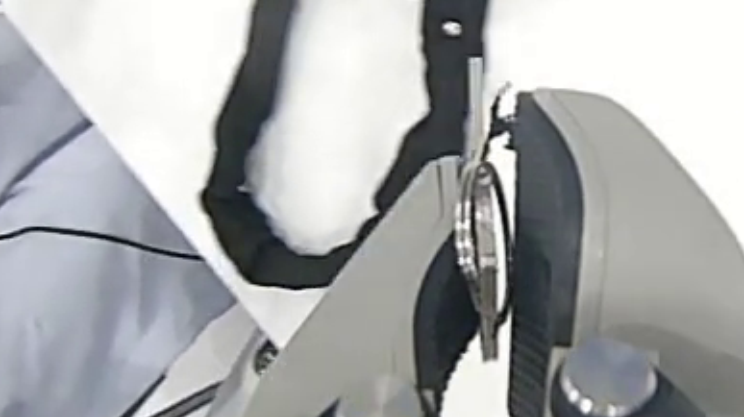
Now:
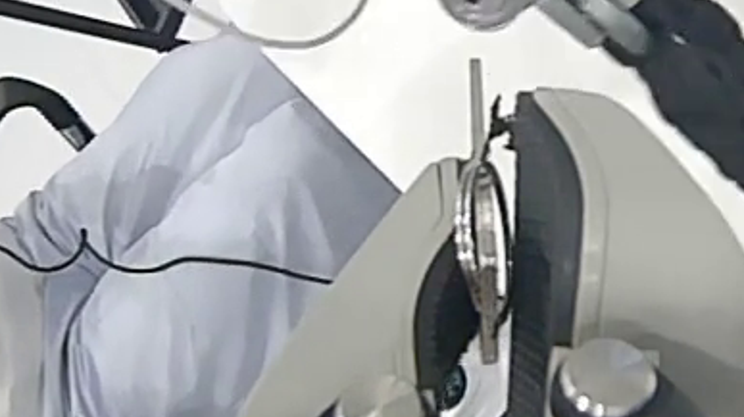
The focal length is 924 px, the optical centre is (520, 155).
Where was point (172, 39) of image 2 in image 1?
out of view
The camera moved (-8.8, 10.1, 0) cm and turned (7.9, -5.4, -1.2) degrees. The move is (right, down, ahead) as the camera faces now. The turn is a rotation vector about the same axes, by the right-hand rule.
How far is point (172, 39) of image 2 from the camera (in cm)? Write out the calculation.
Match in image 1: out of view, so can't triangulate
Depth ~ 123.3 cm
